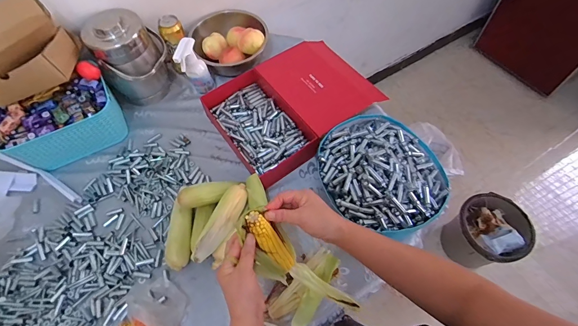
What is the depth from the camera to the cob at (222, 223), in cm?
69.8
